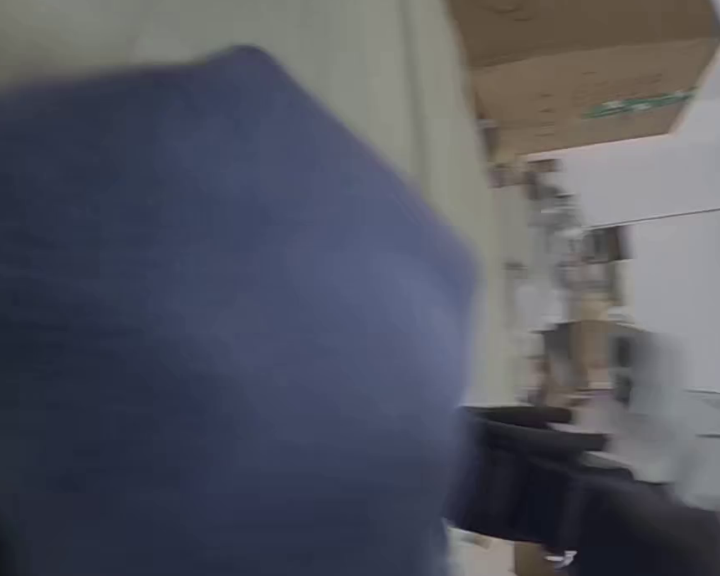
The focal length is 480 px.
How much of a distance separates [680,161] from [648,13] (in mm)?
2381

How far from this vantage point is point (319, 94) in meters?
0.191

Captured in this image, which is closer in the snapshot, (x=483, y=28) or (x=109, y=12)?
(x=109, y=12)

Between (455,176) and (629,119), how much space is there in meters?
0.748

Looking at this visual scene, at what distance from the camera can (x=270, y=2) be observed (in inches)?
6.22

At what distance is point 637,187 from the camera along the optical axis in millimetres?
2555

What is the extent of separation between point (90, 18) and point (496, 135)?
1.081 m

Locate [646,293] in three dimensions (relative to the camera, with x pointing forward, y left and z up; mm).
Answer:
(2553, -1737, -35)

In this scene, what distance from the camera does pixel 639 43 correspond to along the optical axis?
63.8 centimetres

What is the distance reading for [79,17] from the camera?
0.079m

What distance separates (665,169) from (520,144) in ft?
6.715

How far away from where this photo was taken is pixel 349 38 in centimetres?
23.6

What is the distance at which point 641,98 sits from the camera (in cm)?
84.0

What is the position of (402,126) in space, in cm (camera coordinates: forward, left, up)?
(31.9, -3.0, 11.3)

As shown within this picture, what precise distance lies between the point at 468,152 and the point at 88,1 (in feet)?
1.973

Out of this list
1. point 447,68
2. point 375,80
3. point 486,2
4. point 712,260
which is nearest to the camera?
point 375,80

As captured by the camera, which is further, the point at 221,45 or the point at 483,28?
the point at 483,28

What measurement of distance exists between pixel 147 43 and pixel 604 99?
996mm

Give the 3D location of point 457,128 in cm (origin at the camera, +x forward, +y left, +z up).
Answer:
(57.2, -12.3, 20.2)

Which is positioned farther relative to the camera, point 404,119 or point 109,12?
point 404,119

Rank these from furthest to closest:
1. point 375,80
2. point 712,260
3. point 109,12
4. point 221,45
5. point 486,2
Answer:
point 712,260 > point 486,2 > point 375,80 > point 221,45 > point 109,12

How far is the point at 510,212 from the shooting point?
86.5 centimetres

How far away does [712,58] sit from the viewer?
2.140 feet
